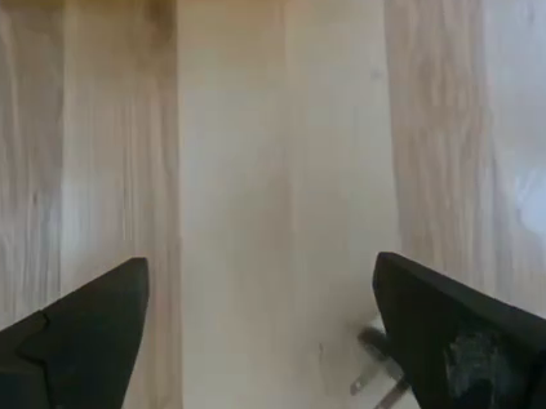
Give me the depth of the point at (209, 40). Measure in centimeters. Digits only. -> 16.7
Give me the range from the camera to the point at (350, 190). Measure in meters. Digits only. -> 0.176
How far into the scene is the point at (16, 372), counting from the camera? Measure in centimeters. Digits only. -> 4.9
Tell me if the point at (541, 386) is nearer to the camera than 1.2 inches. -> No
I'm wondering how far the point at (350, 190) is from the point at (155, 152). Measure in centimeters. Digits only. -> 8.0
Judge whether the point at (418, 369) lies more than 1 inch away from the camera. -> Yes
